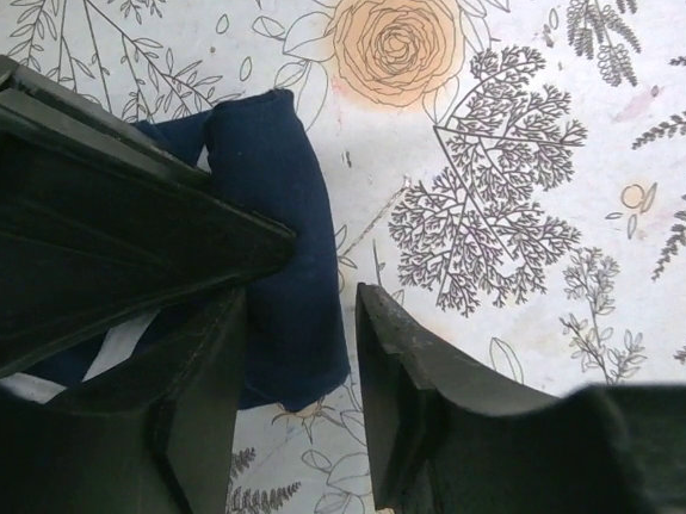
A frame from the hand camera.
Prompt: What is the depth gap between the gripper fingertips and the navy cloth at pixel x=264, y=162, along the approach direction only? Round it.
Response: 2 cm forward.

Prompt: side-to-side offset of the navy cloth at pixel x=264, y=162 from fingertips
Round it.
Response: Close to 1 cm left.

